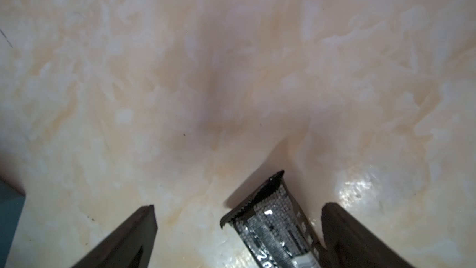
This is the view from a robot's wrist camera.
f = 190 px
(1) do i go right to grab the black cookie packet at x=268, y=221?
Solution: Yes.
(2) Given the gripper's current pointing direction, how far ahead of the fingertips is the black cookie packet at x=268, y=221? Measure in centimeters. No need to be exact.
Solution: Approximately 1 centimeter.
